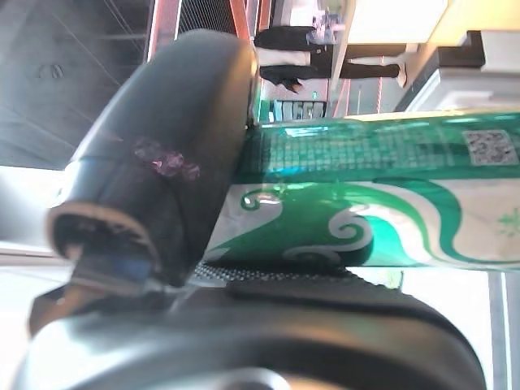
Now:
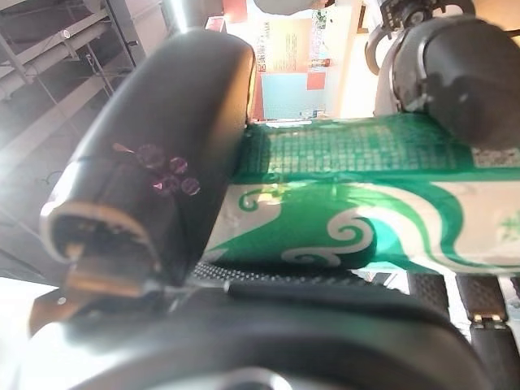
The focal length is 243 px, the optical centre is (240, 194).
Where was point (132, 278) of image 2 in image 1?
moved
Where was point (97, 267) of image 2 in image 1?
moved
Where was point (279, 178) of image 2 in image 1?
moved
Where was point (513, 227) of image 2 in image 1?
moved
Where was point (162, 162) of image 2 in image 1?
moved
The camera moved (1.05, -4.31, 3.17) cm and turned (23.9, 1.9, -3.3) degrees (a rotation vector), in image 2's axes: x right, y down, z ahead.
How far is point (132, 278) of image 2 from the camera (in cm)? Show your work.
Same point in image 1: it moved, so can't triangulate
Depth by eye ≈ 5.0 cm
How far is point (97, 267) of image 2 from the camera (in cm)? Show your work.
Same point in image 1: it moved, so can't triangulate
Depth by eye ≈ 5.0 cm
